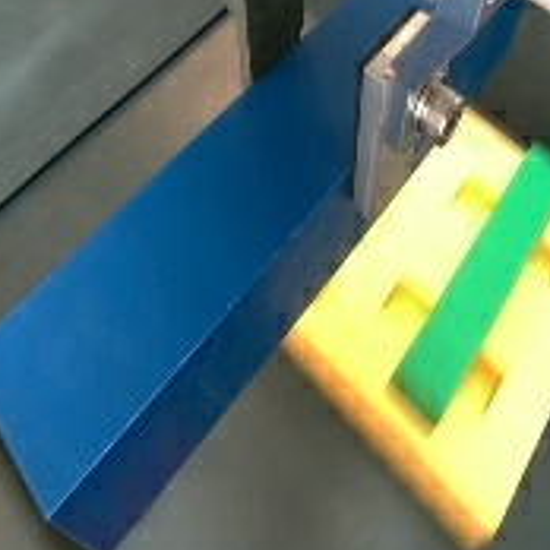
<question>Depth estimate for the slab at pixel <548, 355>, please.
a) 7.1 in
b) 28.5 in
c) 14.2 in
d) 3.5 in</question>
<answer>c)</answer>
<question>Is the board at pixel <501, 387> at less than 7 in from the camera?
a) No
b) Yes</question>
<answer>a)</answer>
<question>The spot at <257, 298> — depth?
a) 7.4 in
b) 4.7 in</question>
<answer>b)</answer>
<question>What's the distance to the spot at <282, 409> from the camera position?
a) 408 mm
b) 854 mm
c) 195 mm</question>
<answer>a)</answer>
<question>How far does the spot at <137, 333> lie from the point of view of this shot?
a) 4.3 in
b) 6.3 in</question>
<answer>a)</answer>
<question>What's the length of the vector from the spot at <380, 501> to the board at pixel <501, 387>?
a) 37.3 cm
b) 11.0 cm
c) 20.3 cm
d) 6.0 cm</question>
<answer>b)</answer>
